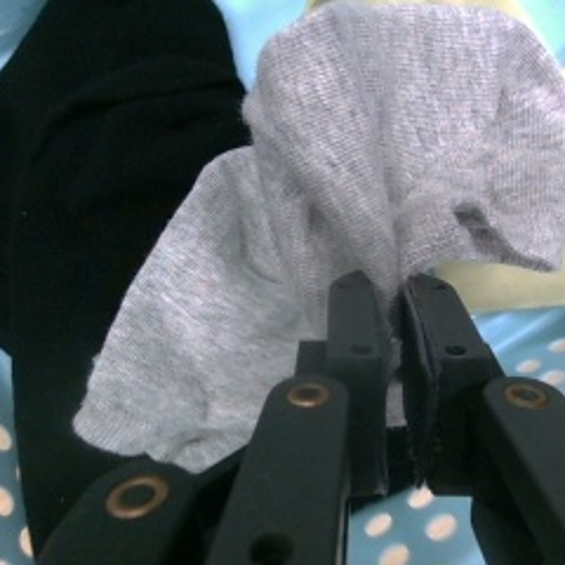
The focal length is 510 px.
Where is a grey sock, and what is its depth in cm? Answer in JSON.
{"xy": [406, 170], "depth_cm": 11.4}
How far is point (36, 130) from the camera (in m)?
0.157
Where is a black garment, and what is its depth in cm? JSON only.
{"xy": [10, 220], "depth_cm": 15.8}
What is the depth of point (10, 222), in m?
0.158
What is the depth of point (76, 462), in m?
0.162
